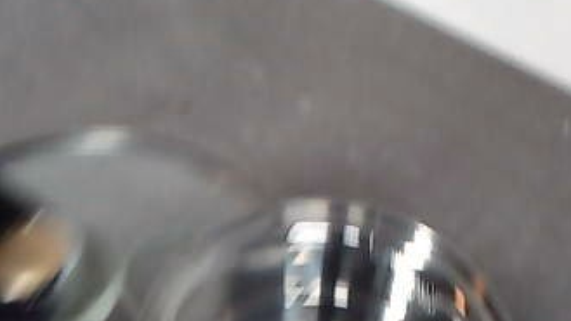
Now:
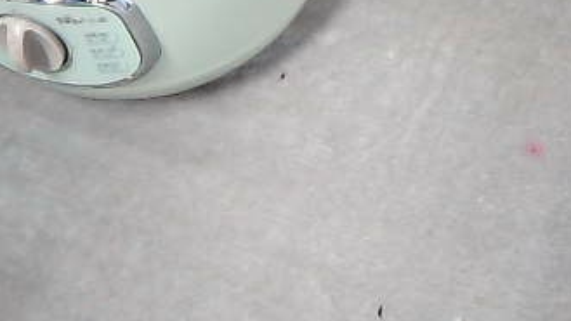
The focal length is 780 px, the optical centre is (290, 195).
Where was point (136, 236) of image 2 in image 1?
out of view
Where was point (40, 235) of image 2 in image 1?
out of view
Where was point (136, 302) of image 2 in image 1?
out of view
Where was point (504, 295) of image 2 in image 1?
out of view
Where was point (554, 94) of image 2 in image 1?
out of view
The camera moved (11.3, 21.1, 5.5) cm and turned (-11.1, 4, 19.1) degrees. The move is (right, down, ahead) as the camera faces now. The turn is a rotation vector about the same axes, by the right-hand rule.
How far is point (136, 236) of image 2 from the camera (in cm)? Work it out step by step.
Match in image 1: out of view, so can't triangulate
Depth by eye ≈ 45.2 cm
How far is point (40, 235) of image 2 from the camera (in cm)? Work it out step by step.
Match in image 1: out of view, so can't triangulate
Depth by eye ≈ 45.8 cm
